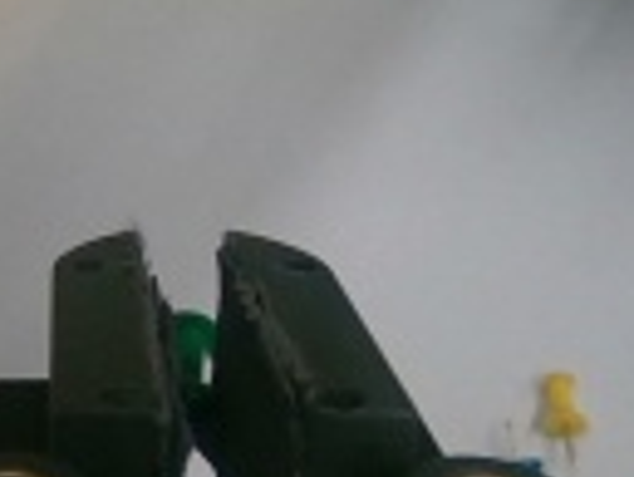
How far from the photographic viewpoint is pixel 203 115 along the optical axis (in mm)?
283

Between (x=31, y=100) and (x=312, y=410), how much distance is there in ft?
0.70

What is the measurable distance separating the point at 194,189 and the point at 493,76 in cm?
9.8

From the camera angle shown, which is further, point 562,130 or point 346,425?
point 562,130

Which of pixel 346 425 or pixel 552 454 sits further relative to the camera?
pixel 552 454

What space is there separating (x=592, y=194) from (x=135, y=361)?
23.0 centimetres

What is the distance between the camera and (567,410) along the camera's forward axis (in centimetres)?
25.0

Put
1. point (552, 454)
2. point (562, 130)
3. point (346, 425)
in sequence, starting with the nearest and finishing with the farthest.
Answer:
point (346, 425), point (552, 454), point (562, 130)

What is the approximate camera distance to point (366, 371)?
3.35 inches

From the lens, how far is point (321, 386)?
8.1 cm

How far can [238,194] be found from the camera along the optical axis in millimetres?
270

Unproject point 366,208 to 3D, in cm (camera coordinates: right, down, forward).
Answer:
(1.1, -0.7, 27.7)

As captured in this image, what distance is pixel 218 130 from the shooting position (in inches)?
11.05

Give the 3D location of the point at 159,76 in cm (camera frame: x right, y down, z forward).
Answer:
(-4.3, -4.4, 28.8)

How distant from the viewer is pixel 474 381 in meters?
0.25

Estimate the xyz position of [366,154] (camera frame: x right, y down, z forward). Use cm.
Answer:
(1.1, -2.2, 28.8)

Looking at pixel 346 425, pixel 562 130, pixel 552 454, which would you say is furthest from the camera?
pixel 562 130

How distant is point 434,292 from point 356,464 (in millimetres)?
189

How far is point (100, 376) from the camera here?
81mm

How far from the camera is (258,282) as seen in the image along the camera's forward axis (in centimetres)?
9.7
